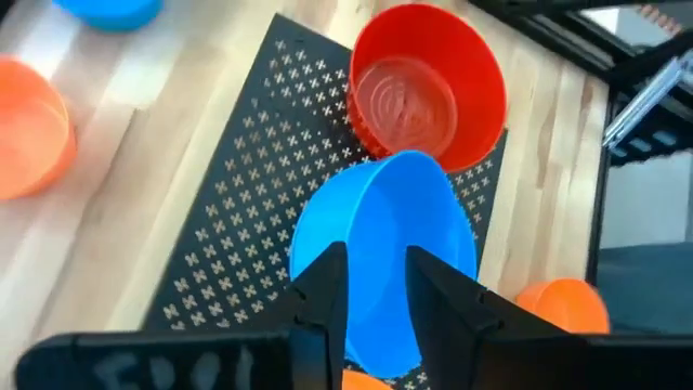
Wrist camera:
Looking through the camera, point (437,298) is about 7.7cm away.
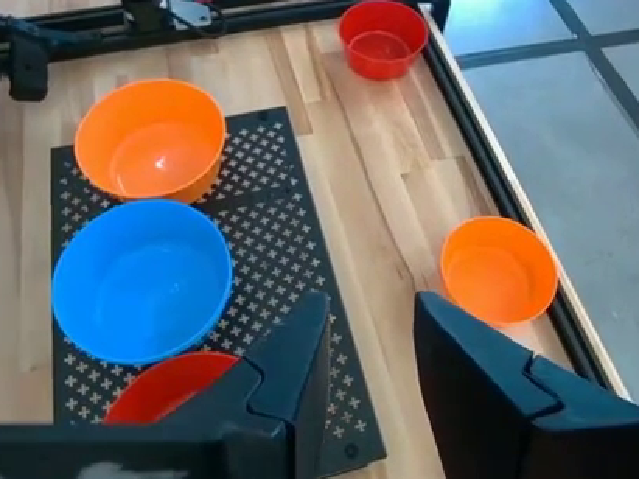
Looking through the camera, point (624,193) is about 160.1cm away.
